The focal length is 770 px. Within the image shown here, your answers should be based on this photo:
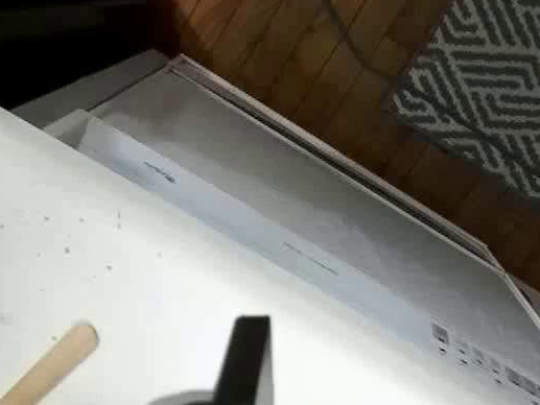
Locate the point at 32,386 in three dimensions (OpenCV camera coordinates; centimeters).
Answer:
(-14.6, 11.5, 48.2)

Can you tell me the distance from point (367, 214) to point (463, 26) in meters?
0.475

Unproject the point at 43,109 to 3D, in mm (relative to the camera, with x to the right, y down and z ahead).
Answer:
(-185, -76, 656)

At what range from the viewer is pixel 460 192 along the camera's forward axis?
1466 mm

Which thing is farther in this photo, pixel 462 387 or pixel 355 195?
pixel 355 195

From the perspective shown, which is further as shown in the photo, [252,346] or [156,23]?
[156,23]

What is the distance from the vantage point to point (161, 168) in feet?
2.282

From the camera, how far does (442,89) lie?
1416mm

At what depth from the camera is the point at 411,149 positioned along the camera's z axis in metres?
1.445

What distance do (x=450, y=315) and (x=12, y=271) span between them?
506 millimetres

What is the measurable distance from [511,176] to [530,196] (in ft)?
0.187

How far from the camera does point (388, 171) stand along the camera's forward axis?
145.8 centimetres

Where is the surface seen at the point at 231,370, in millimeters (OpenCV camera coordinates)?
(-7, 30, 134)

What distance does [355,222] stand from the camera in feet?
3.278

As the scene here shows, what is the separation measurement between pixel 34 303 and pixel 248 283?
128 mm

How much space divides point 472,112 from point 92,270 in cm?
109.9

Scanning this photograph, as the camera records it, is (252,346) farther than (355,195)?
No

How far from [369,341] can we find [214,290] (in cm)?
10.1

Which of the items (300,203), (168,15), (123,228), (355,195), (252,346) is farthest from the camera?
(168,15)

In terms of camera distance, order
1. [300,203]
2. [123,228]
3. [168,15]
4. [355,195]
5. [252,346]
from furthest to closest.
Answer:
[168,15] → [355,195] → [300,203] → [123,228] → [252,346]

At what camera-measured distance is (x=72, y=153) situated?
473mm

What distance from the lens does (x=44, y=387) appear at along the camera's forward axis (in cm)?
48.3

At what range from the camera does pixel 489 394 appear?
502 millimetres
